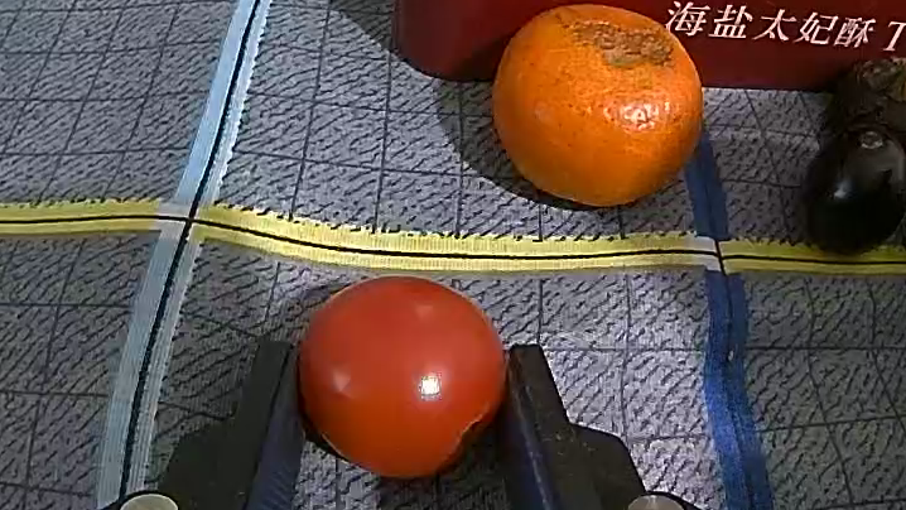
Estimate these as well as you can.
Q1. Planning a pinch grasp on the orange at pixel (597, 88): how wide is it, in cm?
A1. 4.0cm

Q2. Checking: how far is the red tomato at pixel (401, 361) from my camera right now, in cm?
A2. 10.4cm

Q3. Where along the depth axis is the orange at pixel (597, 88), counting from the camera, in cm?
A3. 13.6cm

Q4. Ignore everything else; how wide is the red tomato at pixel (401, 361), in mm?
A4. 29mm

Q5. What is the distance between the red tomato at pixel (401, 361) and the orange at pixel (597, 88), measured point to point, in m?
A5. 0.063m

